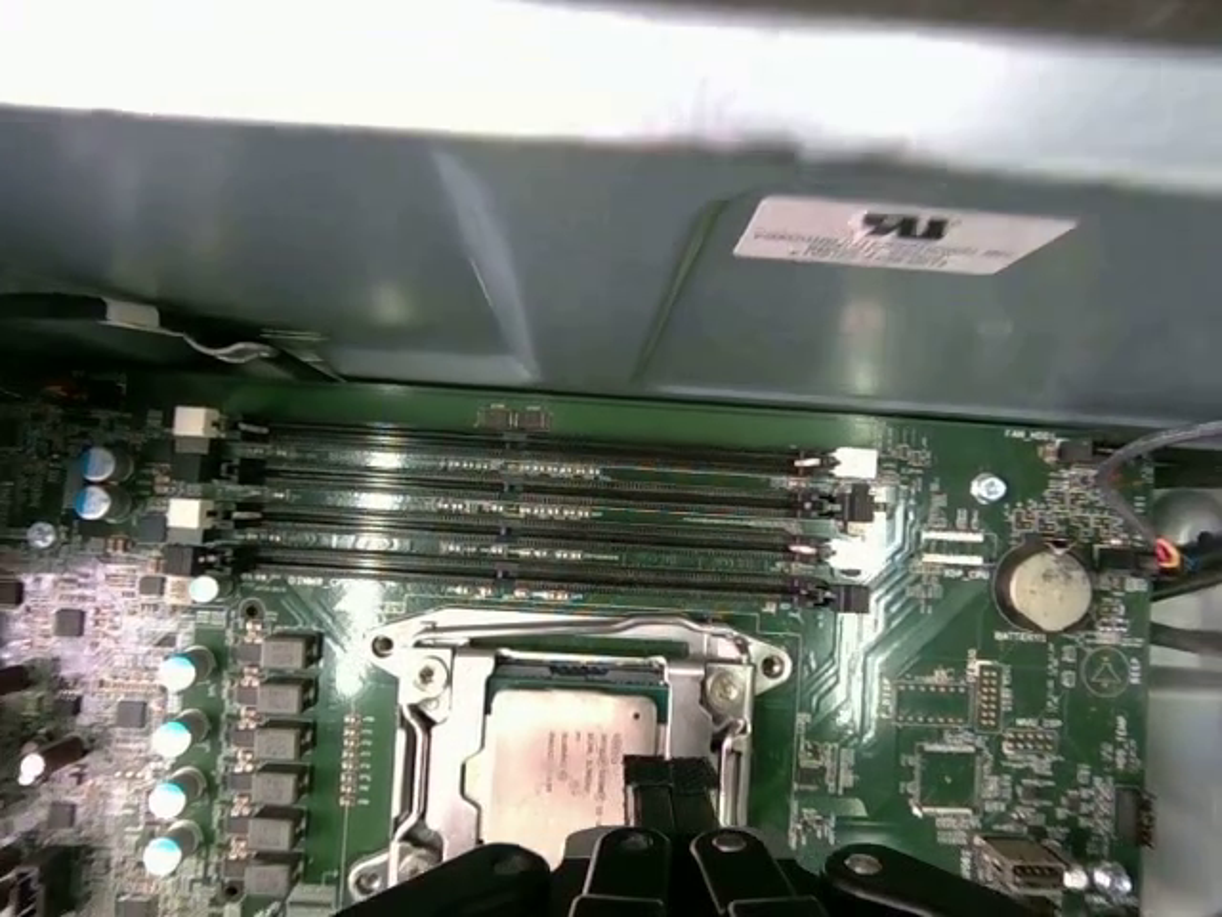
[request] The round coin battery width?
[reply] Probably around 2.4 cm.
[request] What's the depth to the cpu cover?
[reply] Somewhere near 17.6 cm.
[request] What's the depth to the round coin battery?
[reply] 18.1 cm.
